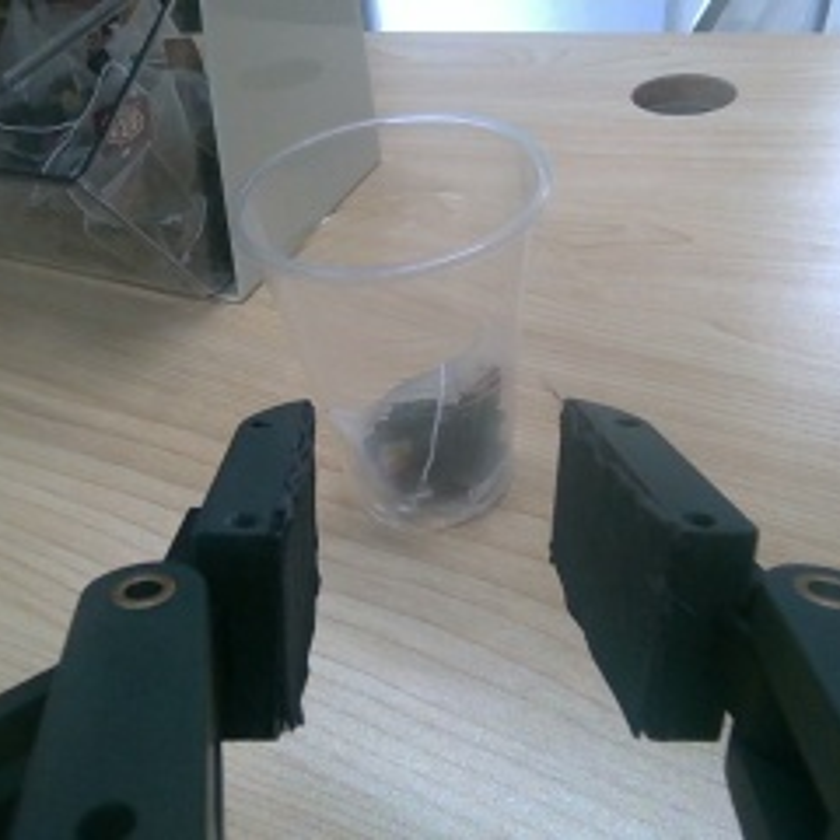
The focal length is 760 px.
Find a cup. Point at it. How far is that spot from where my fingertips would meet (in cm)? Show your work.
Where the fingertips would meet: pixel (433, 463), depth ~ 11.2 cm
Cup: pixel (407, 211), depth ~ 20.6 cm
Ahead = object depth - fingertip depth = 20.6 - 11.2 = 9.4 cm
Right of the fingertips ~ 0.1 cm
Down from the fingertips ~ -6.3 cm
Distance = sqrt(ahead**2 + right**2 + down**2) = sqrt(9.4**2 + 0.1**2 + (-6.3)**2) = 11.3 cm
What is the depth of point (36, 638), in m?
0.21
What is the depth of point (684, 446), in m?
0.22
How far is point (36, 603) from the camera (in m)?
0.22
